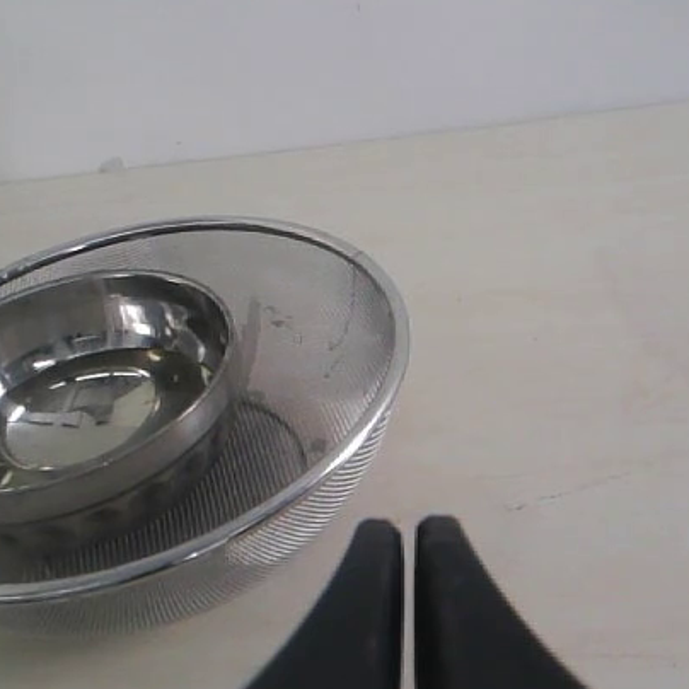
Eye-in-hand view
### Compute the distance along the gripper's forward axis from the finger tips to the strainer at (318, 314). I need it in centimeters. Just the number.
28.1

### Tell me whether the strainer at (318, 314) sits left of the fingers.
yep

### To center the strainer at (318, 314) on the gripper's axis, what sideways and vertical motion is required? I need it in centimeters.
4.1 to the left / 5.2 down

